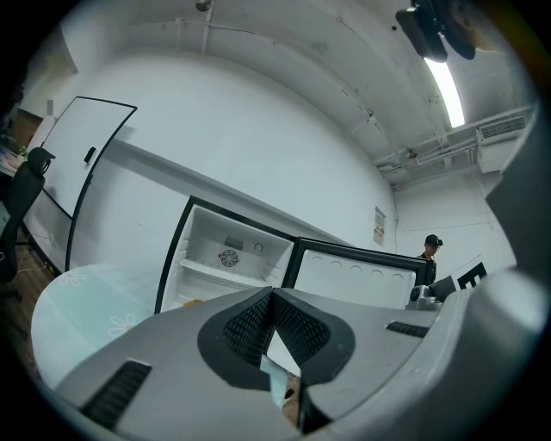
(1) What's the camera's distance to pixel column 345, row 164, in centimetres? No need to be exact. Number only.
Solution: 149
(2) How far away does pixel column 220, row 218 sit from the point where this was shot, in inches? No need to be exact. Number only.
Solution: 17
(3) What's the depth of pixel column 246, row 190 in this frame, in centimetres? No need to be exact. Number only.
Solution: 94
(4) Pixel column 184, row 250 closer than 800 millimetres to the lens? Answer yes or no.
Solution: Yes.
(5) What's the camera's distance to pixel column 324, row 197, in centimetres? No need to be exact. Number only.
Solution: 125
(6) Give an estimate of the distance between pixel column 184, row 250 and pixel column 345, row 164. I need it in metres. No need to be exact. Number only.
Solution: 1.83
